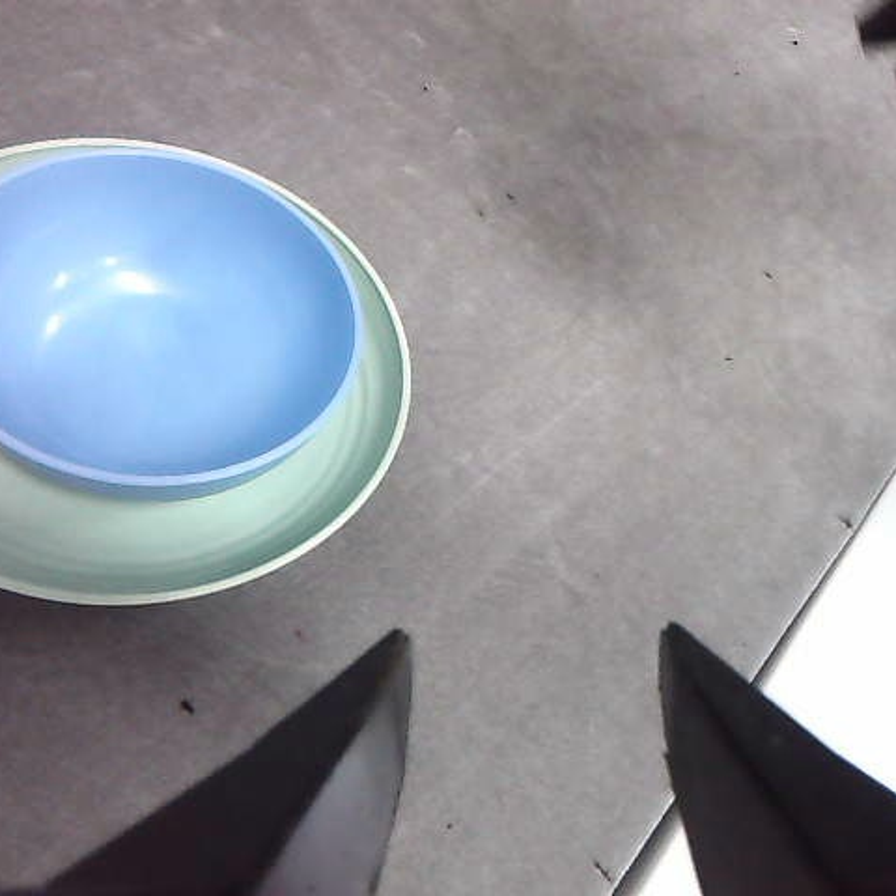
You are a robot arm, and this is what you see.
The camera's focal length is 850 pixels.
Q: To slide the green plate located at x=8, y=527 toward the centre of the photo, which side of it should you push on, left or right?
A: left
Q: Would lifting the blue bowl located at x=144, y=322 straight up in the picture leave it on the left side of the image?
A: yes
Q: If this photo were rotated 180 degrees, would the blue bowl located at x=144, y=322 end up right of centre?
A: yes
